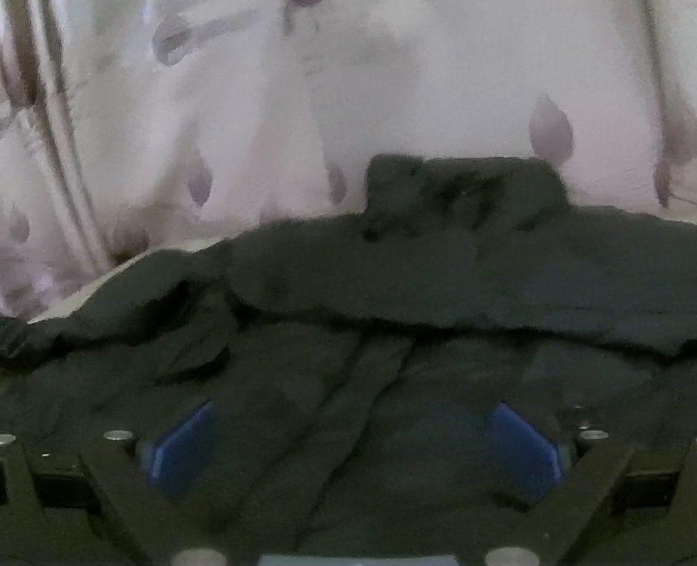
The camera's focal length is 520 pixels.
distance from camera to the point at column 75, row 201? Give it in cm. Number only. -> 87.0
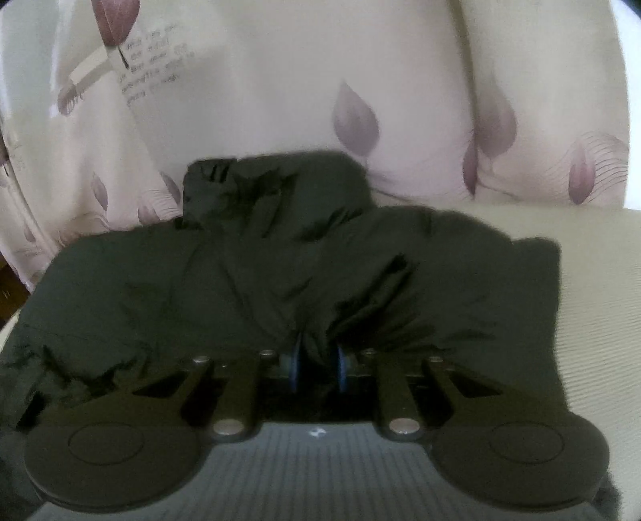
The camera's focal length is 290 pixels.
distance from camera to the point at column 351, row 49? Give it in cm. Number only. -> 26.1
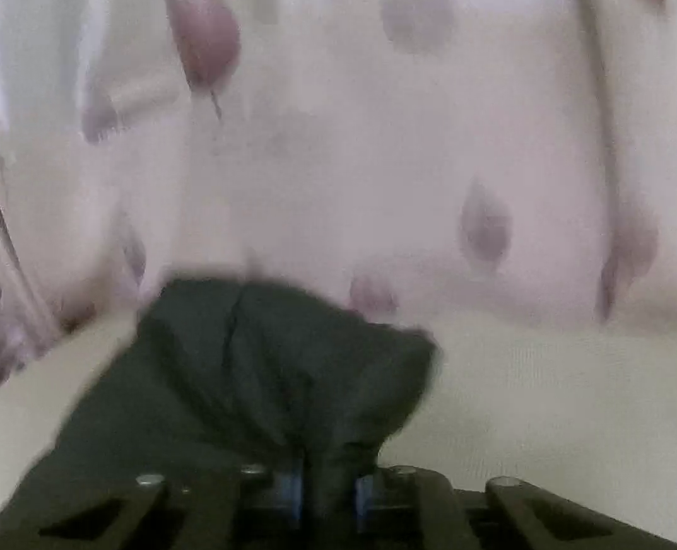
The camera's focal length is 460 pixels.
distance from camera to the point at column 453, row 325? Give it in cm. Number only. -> 52.5
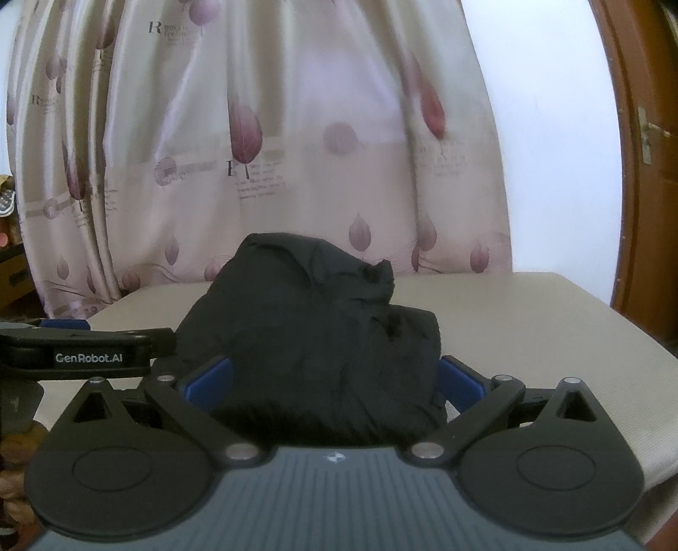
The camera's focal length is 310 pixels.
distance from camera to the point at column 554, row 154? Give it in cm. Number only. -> 62.4
